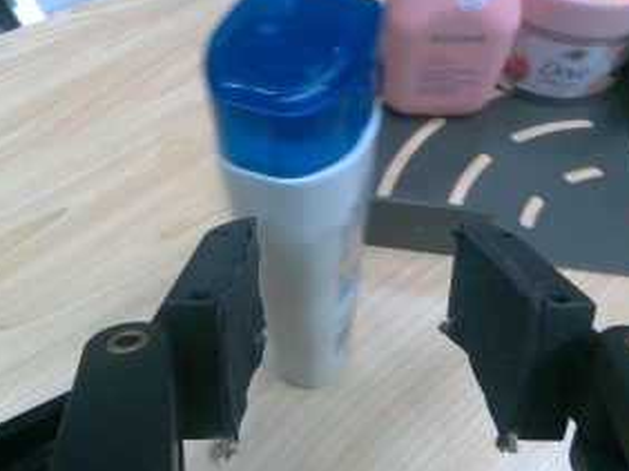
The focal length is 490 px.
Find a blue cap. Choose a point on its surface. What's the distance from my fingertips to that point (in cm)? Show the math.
Where the fingertips would meet: at (353, 276), depth ≈ 11.4 cm
Blue cap: at (293, 43), depth ≈ 9.5 cm
Ahead = object depth - fingertip depth = 9.5 - 11.4 = -1.9 cm
Right of the fingertips ≈ -1.3 cm
Down from the fingertips ≈ -4.7 cm
Total distance = √(ahead² + right² + down²) = √((-1.9)² + (-1.3)² + (-4.7)²) = 5.2 cm
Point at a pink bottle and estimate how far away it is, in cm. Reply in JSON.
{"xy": [451, 14], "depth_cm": 24.6}
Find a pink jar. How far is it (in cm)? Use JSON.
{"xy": [589, 14], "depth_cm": 26.0}
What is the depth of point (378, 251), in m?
0.26
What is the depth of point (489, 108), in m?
0.32
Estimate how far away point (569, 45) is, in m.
0.28
